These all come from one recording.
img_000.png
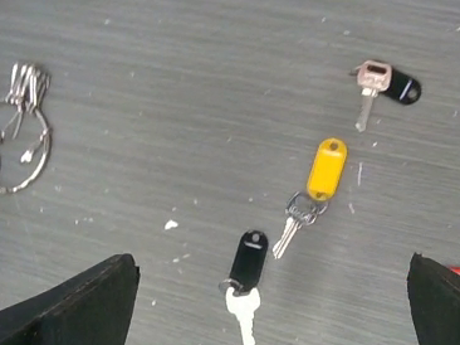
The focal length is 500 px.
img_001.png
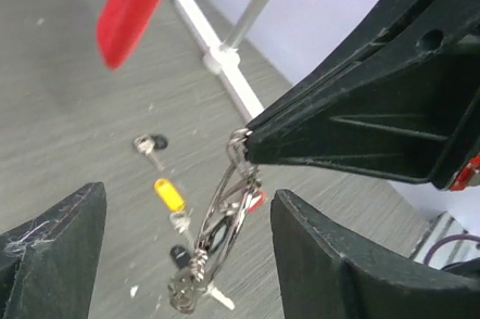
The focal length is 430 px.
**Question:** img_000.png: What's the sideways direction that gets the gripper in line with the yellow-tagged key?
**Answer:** Right.

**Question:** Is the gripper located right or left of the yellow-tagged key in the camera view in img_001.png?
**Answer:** Right.

